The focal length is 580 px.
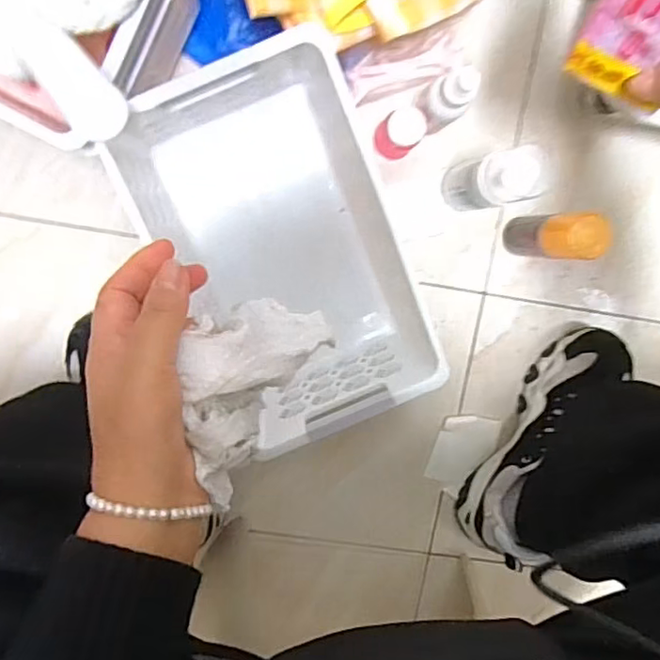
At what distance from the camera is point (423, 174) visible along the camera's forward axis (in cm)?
60.7

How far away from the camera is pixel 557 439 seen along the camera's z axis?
1.775 ft

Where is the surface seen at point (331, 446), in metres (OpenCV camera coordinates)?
(0.002, 0.132, 0.661)

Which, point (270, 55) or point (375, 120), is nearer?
point (270, 55)

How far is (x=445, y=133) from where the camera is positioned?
60.5cm

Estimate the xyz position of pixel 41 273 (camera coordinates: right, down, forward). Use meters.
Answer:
(-0.296, -0.058, 0.597)

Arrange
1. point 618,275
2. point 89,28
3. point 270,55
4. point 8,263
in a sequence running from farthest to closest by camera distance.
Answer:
point 618,275 > point 8,263 > point 270,55 > point 89,28

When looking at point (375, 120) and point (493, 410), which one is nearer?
point (375, 120)

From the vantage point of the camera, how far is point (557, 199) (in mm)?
628

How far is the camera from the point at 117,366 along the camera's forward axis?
26.2 centimetres

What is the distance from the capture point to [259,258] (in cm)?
60.6

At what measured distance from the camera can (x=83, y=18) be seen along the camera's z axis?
0.386m

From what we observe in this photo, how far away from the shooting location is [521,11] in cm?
59.0

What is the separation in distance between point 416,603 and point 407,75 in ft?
1.912

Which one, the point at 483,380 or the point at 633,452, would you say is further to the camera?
the point at 483,380

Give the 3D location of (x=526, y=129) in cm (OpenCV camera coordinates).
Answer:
(20.3, -20.7, 61.0)

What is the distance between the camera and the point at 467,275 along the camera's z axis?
0.624 m

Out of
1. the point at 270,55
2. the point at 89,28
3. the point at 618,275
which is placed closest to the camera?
the point at 89,28

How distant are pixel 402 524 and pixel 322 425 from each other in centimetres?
24.4

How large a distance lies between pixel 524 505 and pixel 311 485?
23.4 cm

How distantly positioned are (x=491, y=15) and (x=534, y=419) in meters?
0.406

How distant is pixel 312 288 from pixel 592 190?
0.311m

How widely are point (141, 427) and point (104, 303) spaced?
84mm
